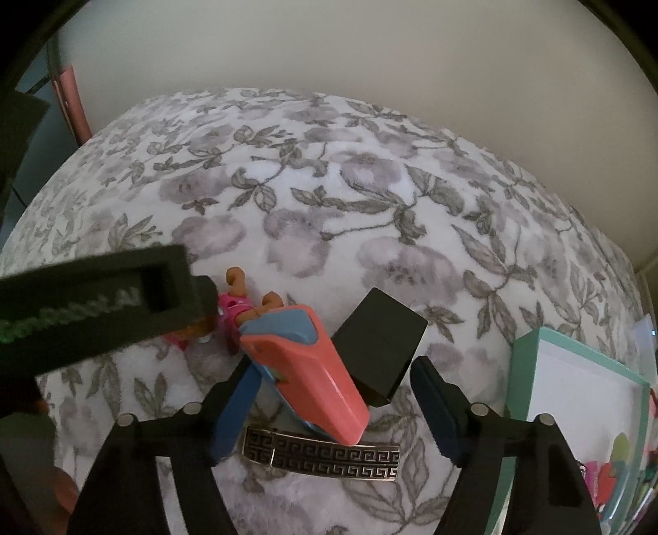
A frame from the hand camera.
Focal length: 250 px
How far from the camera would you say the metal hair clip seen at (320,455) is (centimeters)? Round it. The metal hair clip seen at (320,455) sits about 10 centimeters away.
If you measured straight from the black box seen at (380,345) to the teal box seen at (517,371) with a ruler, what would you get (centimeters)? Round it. About 10 centimeters apart.
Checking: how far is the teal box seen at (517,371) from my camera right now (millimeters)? I'd estimate 130 millimeters.
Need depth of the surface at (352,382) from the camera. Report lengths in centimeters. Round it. The camera is 10 centimeters from the surface at (352,382).
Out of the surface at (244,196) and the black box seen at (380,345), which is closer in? The black box seen at (380,345) is nearer the lens.
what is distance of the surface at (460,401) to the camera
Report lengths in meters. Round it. 0.07 meters or so.
